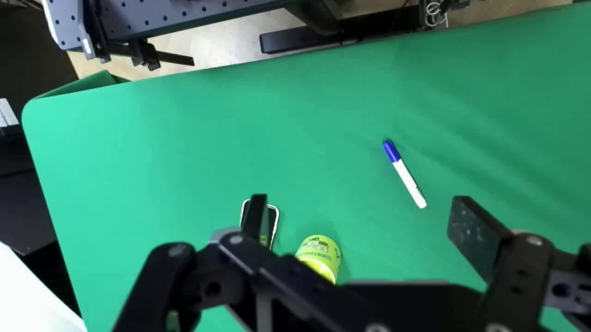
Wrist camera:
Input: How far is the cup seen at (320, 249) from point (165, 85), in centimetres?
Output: 42.6 centimetres
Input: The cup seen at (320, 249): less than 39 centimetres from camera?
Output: No
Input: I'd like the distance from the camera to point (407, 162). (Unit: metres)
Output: 0.581 metres
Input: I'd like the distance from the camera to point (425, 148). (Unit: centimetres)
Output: 56.8 centimetres
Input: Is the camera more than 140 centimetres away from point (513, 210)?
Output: No
